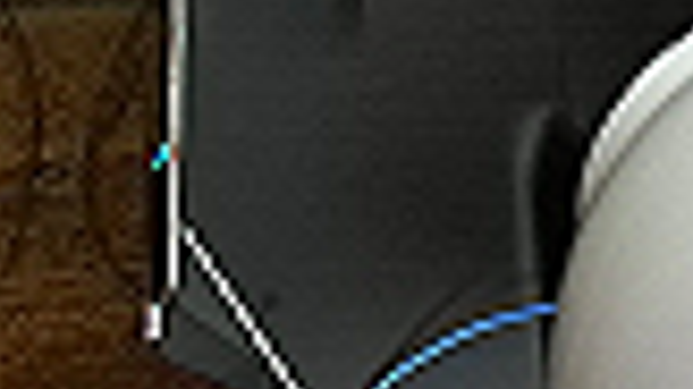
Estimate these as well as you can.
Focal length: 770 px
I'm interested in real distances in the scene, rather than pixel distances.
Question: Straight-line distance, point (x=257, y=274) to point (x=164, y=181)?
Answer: 2.7 inches.

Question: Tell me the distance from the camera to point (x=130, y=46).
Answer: 27.5 inches.

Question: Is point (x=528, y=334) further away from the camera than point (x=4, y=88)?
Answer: No.

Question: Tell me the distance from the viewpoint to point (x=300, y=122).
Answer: 16.5 inches.

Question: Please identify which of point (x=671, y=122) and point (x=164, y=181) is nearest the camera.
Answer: Point (x=671, y=122).

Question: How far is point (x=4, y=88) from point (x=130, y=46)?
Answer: 4.2 inches.

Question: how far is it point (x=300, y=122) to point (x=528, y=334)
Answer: 6.7 inches.

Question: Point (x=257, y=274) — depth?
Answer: 16.0 inches.

